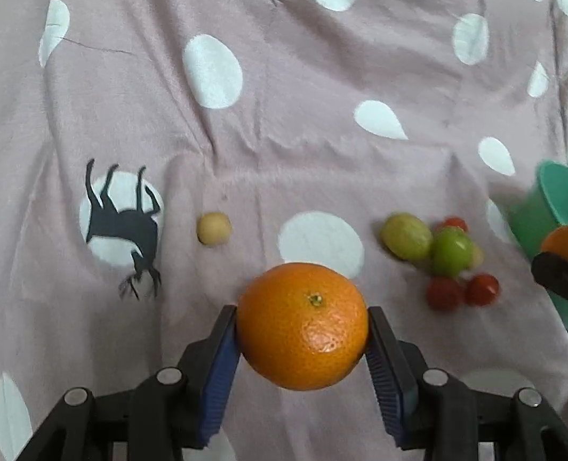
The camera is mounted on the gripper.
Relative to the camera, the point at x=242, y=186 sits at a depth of 28.9 cm.
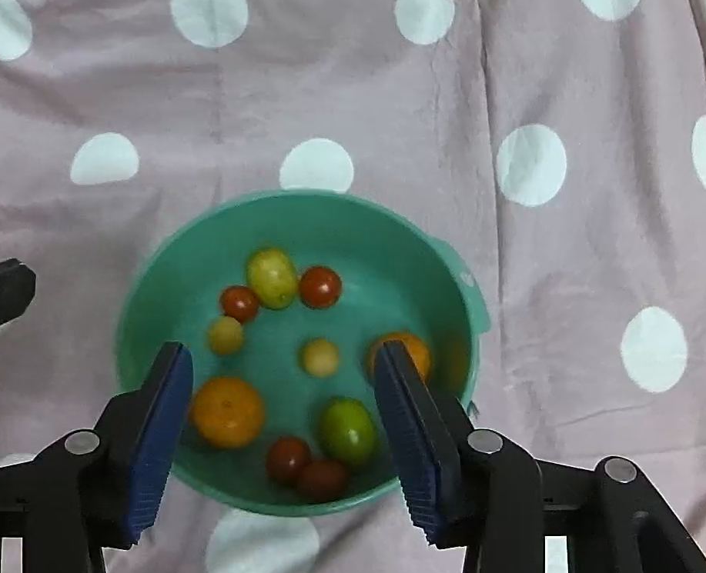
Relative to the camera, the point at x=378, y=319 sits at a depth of 34.3 cm.
